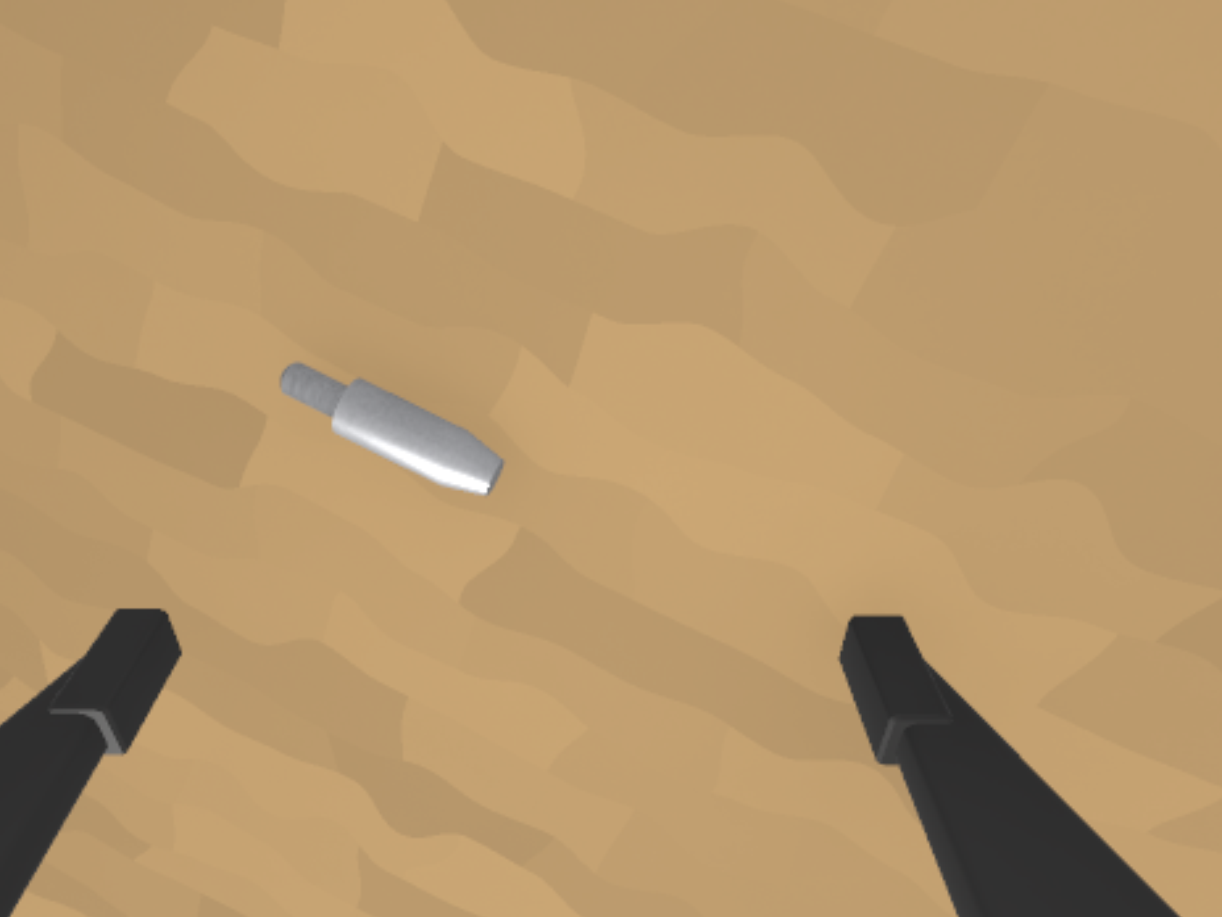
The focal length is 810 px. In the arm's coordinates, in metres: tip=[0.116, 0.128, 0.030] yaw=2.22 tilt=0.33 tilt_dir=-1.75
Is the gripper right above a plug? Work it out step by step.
Plug: pixel (398, 430)
Spot straight below the gripper: (532, 593)
Offset right in the picture: about -0.018 m
Offset up in the picture: about 0.029 m
Picture right, in the arm's axes = (cos(yaw), sin(yaw)) = (cos(2.22), sin(2.22)) = (-0.605, 0.797)
Picture up, in the arm's axes = (-sin(yaw), cos(yaw)) = (-0.797, -0.605)
Move = offset right * picture right + offset up * picture up = -0.018 * (-0.605, 0.797) + 0.029 * (-0.797, -0.605) = (-0.012, -0.032) m
Target = tip + move = (0.116, 0.128) + (-0.012, -0.032) = (0.104, 0.096) m
Distance to move = sqrt((-0.012)^2 + (-0.032)^2) = 0.034 m
Lined up (within 0.02 m)? 0.034 >= 0.02, so no
